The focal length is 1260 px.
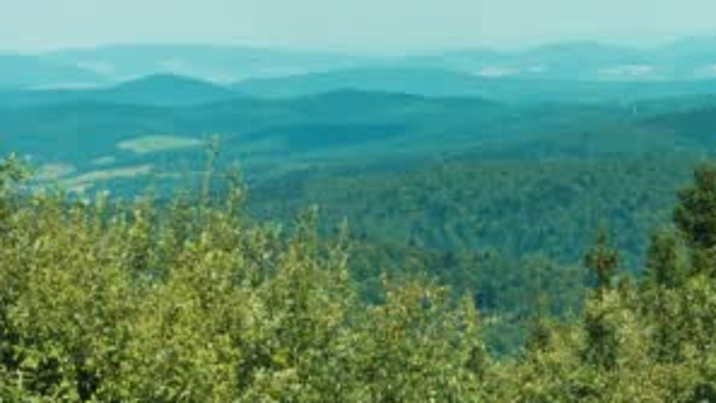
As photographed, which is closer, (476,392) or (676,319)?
(476,392)

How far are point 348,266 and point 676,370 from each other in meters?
9.41

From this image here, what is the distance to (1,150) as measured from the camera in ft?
52.0

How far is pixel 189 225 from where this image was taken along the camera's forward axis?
16.8 metres

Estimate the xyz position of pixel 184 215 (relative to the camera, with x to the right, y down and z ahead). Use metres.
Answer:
(-2.29, 0.20, 16.93)

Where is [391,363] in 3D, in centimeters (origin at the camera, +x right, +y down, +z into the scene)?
(40, 192, 1495)

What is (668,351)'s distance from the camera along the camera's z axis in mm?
26899

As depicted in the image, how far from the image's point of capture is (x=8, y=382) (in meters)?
12.7

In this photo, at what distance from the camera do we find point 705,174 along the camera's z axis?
5614 cm

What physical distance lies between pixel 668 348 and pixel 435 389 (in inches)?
532

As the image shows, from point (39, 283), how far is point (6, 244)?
1127mm

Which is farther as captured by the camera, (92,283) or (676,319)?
(676,319)

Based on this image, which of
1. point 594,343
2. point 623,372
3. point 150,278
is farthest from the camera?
point 594,343

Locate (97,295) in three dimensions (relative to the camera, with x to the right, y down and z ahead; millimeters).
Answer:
(-2697, 983, 13288)

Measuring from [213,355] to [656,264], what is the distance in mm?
51576

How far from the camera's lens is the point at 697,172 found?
185 ft

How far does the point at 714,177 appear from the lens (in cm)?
5611

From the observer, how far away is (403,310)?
1538 cm

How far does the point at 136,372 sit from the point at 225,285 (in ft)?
6.51

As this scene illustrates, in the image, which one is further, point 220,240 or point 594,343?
point 594,343

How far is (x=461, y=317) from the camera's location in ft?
52.6

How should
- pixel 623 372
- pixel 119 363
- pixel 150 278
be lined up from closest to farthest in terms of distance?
pixel 119 363 < pixel 150 278 < pixel 623 372

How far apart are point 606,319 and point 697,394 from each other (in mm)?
4719
